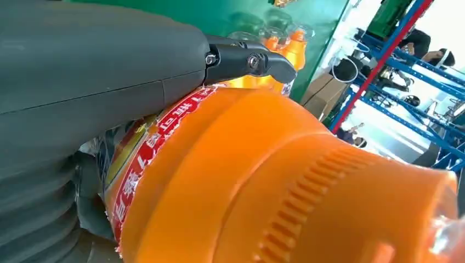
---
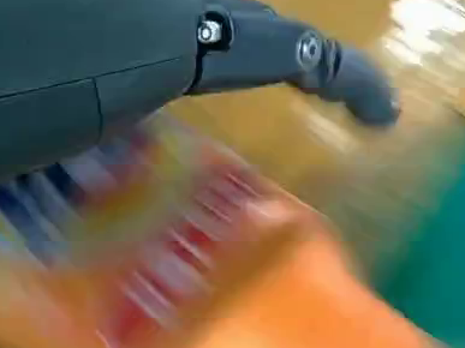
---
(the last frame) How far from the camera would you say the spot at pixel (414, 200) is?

About 0.239 m.

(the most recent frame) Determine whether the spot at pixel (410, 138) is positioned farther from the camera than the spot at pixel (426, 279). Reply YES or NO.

YES.

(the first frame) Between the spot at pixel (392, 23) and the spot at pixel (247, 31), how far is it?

Around 1.805 m.

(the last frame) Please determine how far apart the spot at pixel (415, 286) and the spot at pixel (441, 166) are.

roughly 0.069 m

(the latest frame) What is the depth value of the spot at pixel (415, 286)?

I'd say 0.213 m.

